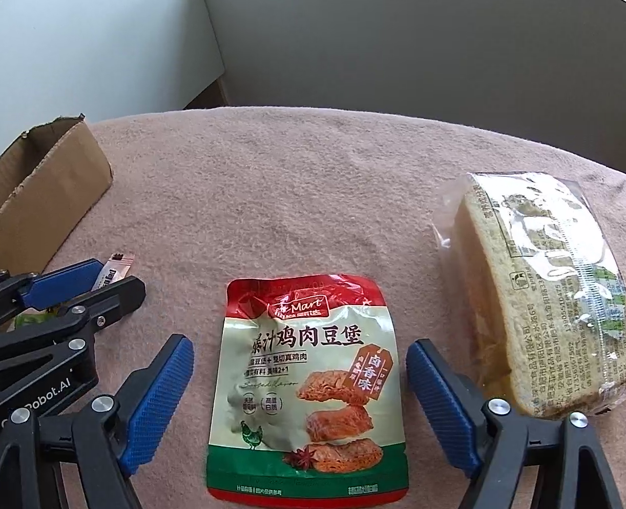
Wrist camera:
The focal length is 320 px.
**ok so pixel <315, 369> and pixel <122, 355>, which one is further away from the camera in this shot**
Between pixel <315, 369> and pixel <122, 355>, the object deeper in the scene is pixel <122, 355>.

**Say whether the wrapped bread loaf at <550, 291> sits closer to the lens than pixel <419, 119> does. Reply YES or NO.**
YES

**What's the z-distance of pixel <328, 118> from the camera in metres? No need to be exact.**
Relative to the camera, pixel <328, 118> sits at a depth of 0.23 m.

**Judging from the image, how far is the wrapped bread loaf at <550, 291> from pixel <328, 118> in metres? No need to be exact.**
Between the wrapped bread loaf at <550, 291> and pixel <328, 118>, the distance is 0.20 m.

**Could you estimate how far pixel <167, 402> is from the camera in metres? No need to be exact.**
The camera is separated from pixel <167, 402> by 0.09 m.

